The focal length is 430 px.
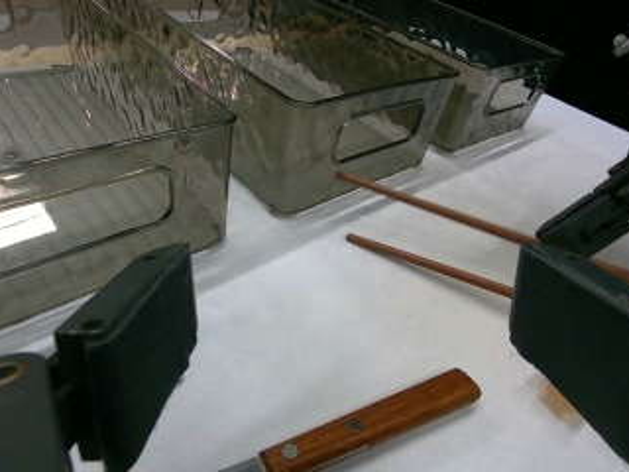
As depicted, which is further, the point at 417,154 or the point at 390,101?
the point at 417,154

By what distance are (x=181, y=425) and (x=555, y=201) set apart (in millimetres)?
320

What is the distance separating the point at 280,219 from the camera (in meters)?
0.265

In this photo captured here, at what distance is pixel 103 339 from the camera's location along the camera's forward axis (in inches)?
2.47

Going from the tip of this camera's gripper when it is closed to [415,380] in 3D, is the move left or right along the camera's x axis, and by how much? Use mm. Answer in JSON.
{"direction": "right", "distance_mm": 35}

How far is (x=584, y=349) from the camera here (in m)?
0.075

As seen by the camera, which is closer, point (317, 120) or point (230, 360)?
point (230, 360)

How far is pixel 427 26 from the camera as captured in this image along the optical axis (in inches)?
19.58

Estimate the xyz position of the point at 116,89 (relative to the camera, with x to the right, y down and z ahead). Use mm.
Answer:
(-138, -102, 297)

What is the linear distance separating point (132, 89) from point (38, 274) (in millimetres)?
153

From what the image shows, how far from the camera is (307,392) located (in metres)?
0.181

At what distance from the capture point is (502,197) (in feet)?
1.090

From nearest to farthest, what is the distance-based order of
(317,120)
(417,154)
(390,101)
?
(317,120) → (390,101) → (417,154)

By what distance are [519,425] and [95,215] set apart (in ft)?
0.663

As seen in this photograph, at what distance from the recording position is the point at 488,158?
1.241 feet

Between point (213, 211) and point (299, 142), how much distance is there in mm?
60

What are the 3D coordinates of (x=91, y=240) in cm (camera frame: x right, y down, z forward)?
(-9.4, 0.2, 18.0)

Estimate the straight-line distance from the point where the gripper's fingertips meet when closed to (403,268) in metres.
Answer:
0.144

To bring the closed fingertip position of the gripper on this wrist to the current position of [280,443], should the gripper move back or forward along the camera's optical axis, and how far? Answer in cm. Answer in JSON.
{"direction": "forward", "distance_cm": 4.1}

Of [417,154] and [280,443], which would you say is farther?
[417,154]

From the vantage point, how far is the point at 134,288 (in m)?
0.076

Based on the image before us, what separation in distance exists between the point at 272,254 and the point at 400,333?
82 mm

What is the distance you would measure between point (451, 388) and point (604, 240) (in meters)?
0.124

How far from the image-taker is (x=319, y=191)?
0.270m

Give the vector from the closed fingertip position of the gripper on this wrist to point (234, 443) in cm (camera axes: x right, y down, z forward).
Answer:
(-4.1, 7.1, 4.7)

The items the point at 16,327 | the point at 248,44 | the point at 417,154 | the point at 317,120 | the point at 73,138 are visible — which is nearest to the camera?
the point at 16,327

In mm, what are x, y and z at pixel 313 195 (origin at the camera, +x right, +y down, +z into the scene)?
(-1, -25, 269)
